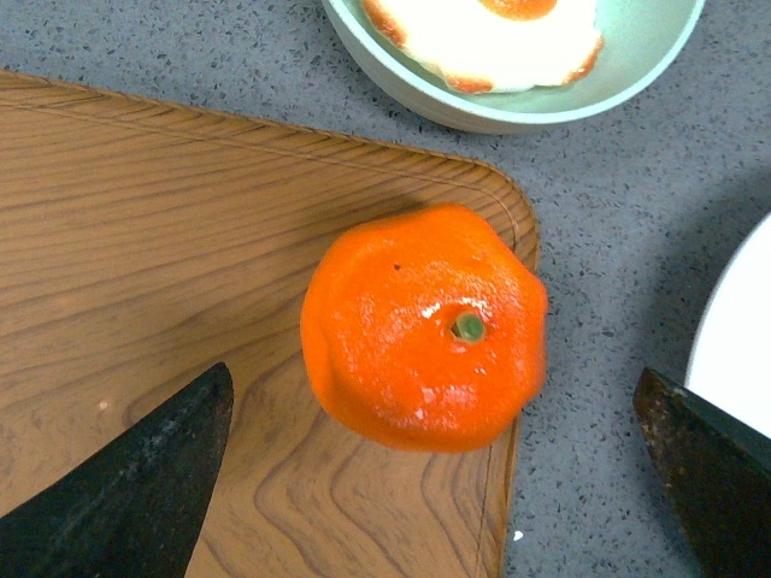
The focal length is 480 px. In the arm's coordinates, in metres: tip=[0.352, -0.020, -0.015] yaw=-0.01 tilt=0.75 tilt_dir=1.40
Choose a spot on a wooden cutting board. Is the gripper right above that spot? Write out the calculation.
Wooden cutting board: at (145, 241)
Where the gripper would land: (412, 385)
Gap right in the picture: about -0.084 m
Gap up in the picture: about 0.049 m
Picture right, in the arm's axes = (cos(yaw), sin(yaw)) = (cos(-0.01), sin(-0.01)) = (1.000, -0.010)
Picture up, in the arm's axes = (-sin(yaw), cos(yaw)) = (0.010, 1.000)
Move = gap right * picture right + gap up * picture up = -0.084 * (1.000, -0.010) + 0.049 * (0.010, 1.000) = (-0.084, 0.050) m
Target = tip + move = (0.352, -0.020) + (-0.084, 0.050) = (0.268, 0.030) m
Length of the move = sqrt((-0.084)^2 + 0.050^2) = 0.098 m
Lined up (within 0.02 m)? 0.098 >= 0.02, so no
